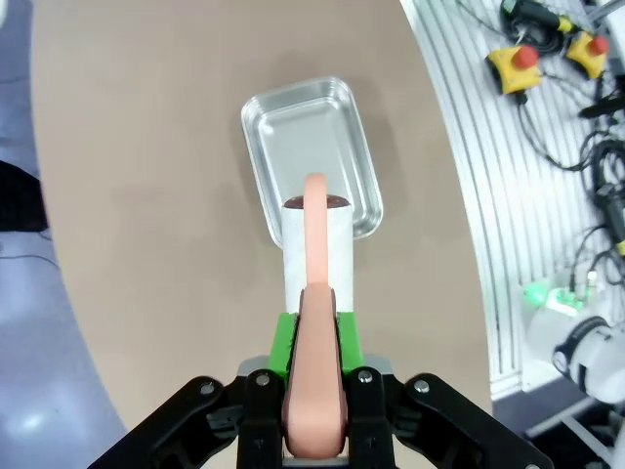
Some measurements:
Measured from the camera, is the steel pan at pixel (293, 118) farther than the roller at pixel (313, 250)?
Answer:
yes
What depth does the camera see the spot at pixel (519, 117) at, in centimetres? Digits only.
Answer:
55.8
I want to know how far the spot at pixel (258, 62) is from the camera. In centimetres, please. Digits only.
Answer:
41.9
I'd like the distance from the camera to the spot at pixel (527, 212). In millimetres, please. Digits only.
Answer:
576
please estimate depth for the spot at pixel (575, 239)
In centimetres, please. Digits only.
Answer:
57.9
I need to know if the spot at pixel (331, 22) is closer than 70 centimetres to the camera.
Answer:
yes
